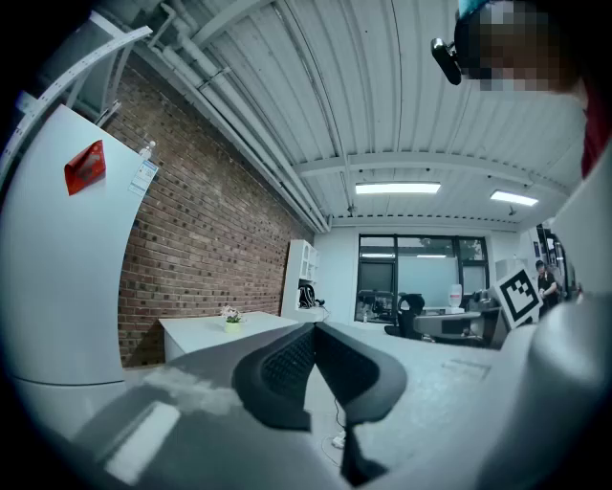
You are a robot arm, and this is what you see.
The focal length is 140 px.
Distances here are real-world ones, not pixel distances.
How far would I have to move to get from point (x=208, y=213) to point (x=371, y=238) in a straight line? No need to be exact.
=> 3.4 meters
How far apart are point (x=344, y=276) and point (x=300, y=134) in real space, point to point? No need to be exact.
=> 2.7 meters
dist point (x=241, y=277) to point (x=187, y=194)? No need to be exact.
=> 1.0 meters
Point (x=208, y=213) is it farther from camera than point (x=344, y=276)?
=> no
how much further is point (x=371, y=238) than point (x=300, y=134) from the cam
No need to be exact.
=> 1.9 meters
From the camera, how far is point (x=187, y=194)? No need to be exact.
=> 0.9 meters
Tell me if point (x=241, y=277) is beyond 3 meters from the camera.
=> no
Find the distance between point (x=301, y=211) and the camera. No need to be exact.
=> 2.7 meters
